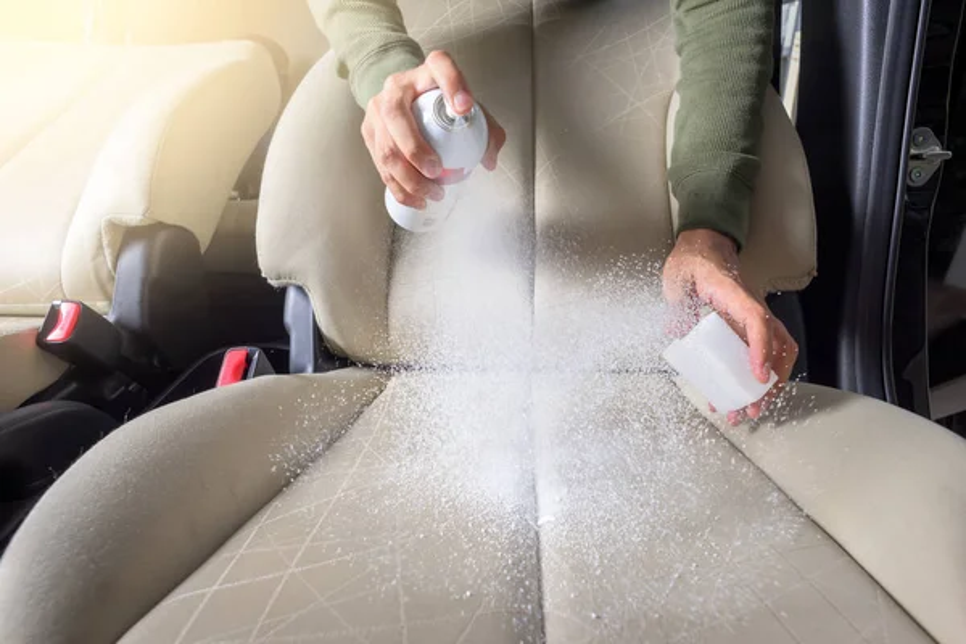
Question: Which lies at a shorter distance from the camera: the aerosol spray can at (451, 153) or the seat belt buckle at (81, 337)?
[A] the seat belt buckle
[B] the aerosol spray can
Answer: [B] the aerosol spray can

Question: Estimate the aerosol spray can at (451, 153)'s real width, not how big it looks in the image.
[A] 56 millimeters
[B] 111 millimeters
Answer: [A] 56 millimeters

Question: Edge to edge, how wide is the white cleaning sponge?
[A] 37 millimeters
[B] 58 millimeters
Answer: [B] 58 millimeters

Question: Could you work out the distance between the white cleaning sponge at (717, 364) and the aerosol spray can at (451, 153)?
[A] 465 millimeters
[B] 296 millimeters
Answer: [B] 296 millimeters

